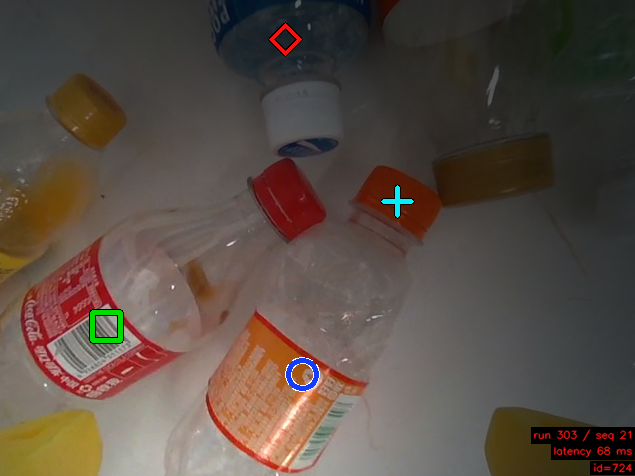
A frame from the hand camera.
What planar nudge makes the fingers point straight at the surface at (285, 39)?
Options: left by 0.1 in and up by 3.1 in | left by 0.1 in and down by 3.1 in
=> left by 0.1 in and up by 3.1 in
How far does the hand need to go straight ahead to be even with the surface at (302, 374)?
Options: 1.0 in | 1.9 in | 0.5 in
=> 1.9 in
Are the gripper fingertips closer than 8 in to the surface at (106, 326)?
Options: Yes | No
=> Yes
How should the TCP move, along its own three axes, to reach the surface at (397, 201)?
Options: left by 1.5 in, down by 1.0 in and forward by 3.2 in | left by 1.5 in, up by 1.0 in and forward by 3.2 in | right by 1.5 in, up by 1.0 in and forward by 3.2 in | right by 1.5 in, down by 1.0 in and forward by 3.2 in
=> right by 1.5 in, up by 1.0 in and forward by 3.2 in
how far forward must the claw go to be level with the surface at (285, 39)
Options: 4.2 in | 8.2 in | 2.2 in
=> 4.2 in
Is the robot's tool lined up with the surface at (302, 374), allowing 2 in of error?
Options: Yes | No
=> Yes
